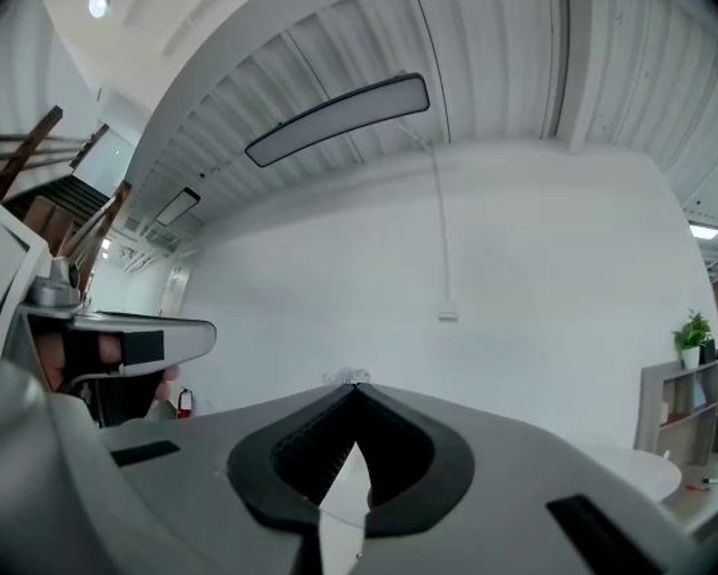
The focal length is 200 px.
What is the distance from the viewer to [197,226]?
266.2cm

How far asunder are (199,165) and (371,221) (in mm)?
1929

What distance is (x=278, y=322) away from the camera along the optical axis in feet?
4.311

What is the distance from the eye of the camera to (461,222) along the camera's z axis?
1.043m

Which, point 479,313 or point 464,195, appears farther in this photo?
point 464,195

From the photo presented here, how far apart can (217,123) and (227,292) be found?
4.889 ft

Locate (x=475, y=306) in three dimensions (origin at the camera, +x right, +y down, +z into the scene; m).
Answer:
(0.547, 0.093, 0.874)

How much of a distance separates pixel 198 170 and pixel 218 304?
146.0 cm

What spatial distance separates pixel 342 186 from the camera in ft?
5.110

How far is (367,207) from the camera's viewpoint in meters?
1.361

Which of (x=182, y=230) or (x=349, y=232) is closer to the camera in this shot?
(x=349, y=232)

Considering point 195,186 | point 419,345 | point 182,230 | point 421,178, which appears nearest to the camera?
point 419,345

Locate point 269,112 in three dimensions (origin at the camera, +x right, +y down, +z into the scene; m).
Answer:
(-0.669, -1.303, 1.147)

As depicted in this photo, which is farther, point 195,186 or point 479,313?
point 195,186

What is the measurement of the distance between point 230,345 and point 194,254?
1.917m

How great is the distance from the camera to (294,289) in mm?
1357

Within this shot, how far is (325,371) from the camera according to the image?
41.67 inches

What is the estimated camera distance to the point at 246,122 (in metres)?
1.200

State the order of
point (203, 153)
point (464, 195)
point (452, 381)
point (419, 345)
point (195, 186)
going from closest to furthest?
point (452, 381), point (419, 345), point (464, 195), point (203, 153), point (195, 186)

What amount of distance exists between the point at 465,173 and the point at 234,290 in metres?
2.064

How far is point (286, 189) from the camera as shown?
1.912m

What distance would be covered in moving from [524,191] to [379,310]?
1130mm

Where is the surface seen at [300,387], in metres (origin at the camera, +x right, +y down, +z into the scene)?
(-0.340, 0.579, 1.081)
